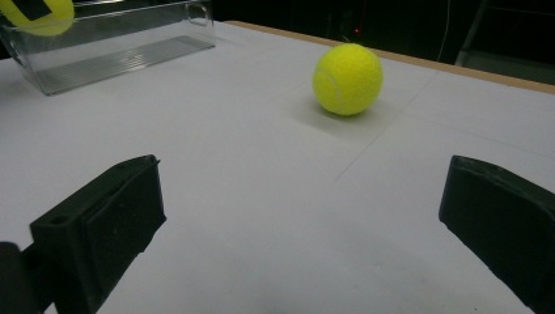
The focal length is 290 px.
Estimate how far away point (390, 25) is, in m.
1.588
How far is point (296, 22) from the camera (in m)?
1.439
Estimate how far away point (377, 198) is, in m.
0.196
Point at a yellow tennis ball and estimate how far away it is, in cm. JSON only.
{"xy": [347, 77], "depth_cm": 24.5}
